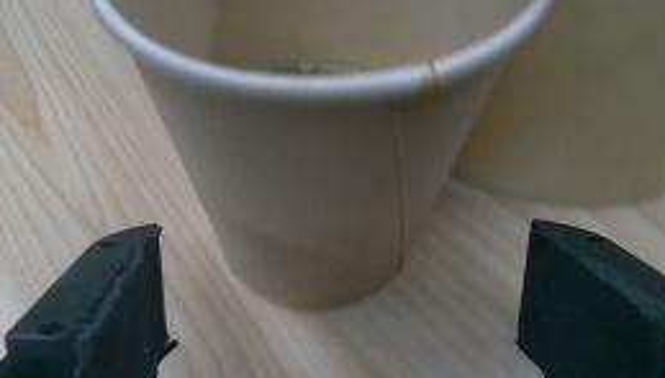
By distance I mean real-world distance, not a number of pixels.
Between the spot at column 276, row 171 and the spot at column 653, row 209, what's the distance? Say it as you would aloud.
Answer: one hundred twenty-five millimetres
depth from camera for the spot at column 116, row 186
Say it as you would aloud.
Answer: one hundred sixty-five millimetres
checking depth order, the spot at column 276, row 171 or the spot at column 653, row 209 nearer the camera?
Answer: the spot at column 276, row 171
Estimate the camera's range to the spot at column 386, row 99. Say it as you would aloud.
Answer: eighty millimetres
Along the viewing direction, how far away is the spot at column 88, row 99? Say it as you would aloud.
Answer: one hundred eighty-seven millimetres
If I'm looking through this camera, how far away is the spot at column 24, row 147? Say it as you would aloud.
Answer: one hundred seventy-three millimetres
